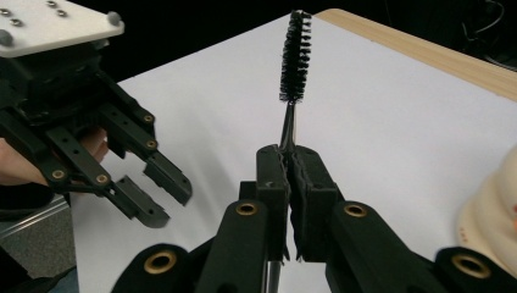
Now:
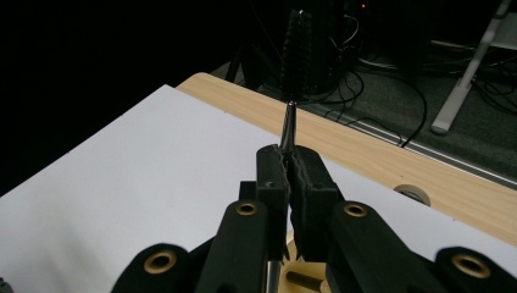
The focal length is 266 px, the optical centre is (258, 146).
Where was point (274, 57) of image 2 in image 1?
hidden
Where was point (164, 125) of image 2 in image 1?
hidden
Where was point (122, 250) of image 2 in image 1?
[254, 143]
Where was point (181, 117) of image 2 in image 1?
[319, 40]
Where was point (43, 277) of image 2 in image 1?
[171, 148]
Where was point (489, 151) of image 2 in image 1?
out of view
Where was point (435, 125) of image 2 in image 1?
out of view
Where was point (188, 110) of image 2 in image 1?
[327, 35]
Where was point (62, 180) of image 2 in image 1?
[191, 73]
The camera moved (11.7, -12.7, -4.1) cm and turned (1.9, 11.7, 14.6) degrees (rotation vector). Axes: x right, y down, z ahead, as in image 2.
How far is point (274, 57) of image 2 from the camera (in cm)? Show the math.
Match in image 1: hidden, so can't triangulate
Depth ≈ 146.7 cm
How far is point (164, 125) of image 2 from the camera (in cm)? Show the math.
Match in image 1: hidden, so can't triangulate
Depth ≈ 52.6 cm
